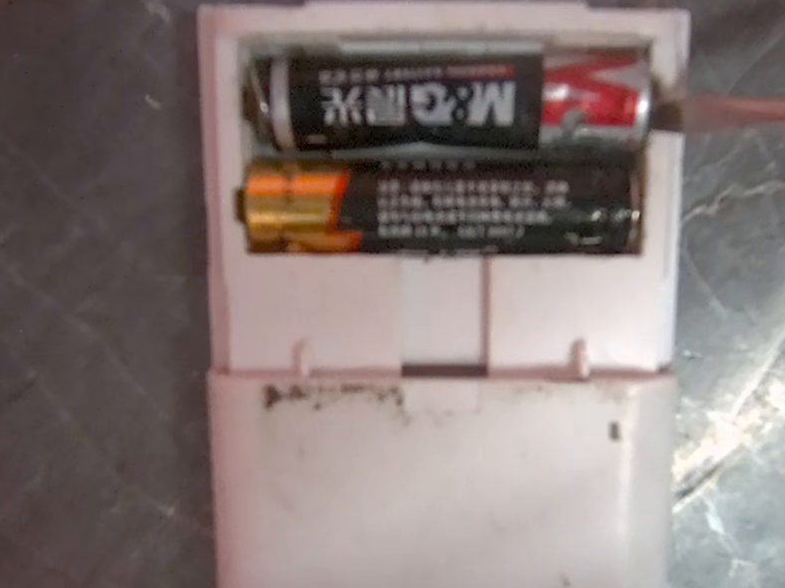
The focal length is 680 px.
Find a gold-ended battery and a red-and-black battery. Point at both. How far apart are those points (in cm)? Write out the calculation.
Gold-ended battery: at (396, 204), depth: about 7.4 cm
Red-and-black battery: at (323, 100), depth: about 7.2 cm
Gap in the image plane: about 1.3 cm
Depth gap = 7.4 - 7.2 = 0.2 cm
Total distance = sqrt(gap in the image plane^2 + depth gap^2) = sqrt(1.3^2 + 0.2^2) = 1.3 cm
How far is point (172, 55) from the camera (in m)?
0.09
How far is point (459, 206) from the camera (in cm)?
7.4
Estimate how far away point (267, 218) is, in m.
0.07
